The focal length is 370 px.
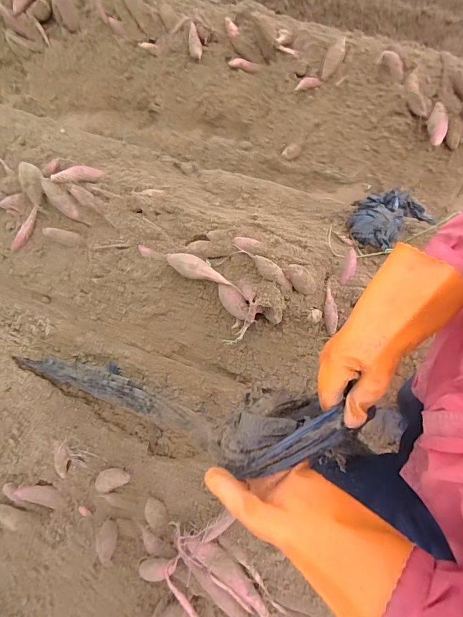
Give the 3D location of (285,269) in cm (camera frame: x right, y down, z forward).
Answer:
(16.8, -12.2, 116.2)

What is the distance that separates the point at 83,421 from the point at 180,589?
0.544m

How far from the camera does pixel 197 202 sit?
1.365m

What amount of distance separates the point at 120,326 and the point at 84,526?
0.630m

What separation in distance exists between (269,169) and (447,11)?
1125 mm

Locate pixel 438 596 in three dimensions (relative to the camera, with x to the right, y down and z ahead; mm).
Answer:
(169, 235, 301)

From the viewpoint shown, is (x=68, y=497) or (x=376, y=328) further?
(x=68, y=497)

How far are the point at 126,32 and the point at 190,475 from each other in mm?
1791

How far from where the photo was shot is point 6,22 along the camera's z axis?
65.57 inches

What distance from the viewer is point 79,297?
1363mm

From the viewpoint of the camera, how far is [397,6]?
1.713m

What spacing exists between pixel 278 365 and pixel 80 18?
1.752 metres

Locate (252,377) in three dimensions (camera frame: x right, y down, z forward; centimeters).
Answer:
(7.3, 23.4, 125.1)

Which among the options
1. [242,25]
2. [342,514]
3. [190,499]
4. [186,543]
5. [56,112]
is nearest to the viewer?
[342,514]

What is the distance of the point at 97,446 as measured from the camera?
1.126m

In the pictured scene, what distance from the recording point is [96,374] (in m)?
1.122

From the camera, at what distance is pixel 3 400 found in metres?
1.184

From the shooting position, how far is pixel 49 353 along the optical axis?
4.283 ft

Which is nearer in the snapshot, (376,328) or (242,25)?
(376,328)

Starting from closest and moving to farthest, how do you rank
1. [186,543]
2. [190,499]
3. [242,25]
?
[186,543] → [190,499] → [242,25]

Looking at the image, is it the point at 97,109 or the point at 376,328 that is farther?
the point at 97,109

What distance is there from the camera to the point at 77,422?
1158 mm

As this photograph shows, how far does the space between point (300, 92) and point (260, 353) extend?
3.554 feet
